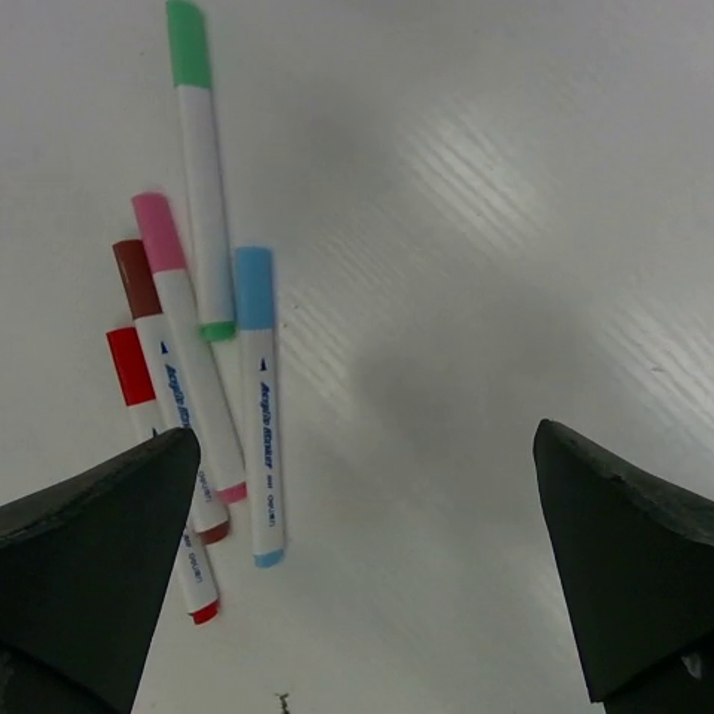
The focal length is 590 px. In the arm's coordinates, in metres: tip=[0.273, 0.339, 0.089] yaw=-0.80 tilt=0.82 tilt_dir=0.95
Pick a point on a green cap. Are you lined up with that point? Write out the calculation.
Green cap: pixel (179, 29)
Where the gripper would land if lowered vertically: (405, 401)
Offset right in the picture ≈ -0.080 m
Offset up in the picture ≈ 0.135 m
Picture right, in the arm's axes = (cos(yaw), sin(yaw)) = (cos(-0.80), sin(-0.80)) = (0.697, -0.717)
Picture up, in the arm's axes = (-sin(yaw), cos(yaw)) = (0.717, 0.697)
Move = offset right × picture right + offset up × picture up = -0.080 × (0.697, -0.717) + 0.135 × (0.717, 0.697) = (0.041, 0.151) m
Target = tip + move = (0.273, 0.339) + (0.041, 0.151) = (0.314, 0.490) m
Length of the move = √(0.041² + 0.151²) = 0.156 m
Lined up (within 0.02 m)? 0.156 ≥ 0.02, so no
